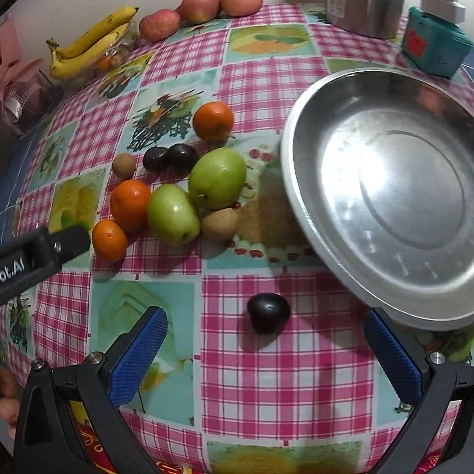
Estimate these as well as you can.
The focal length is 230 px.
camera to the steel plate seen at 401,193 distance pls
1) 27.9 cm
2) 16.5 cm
2
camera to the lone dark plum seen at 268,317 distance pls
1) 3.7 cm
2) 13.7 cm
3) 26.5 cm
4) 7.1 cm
2
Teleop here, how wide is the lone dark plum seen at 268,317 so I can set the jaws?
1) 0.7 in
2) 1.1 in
2
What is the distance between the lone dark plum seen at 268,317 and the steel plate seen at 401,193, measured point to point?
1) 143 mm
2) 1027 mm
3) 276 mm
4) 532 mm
1
